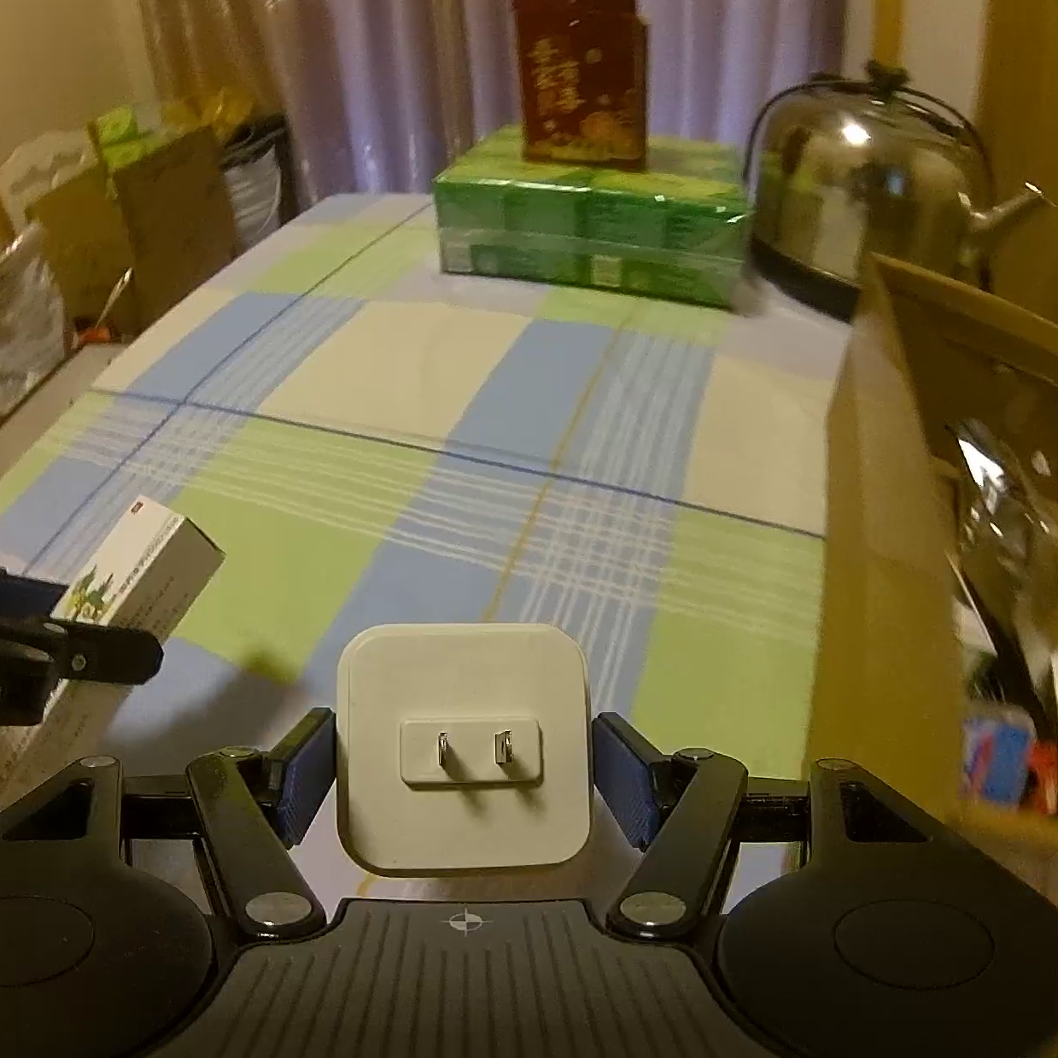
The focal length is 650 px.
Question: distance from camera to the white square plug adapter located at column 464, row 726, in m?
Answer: Roughly 0.133 m from the viewpoint.

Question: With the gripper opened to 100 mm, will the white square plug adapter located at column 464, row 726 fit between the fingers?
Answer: Yes.

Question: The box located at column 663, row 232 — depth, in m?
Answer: It's 0.440 m away.

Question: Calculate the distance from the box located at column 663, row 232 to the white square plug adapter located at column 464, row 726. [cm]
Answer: Around 45.9 cm.

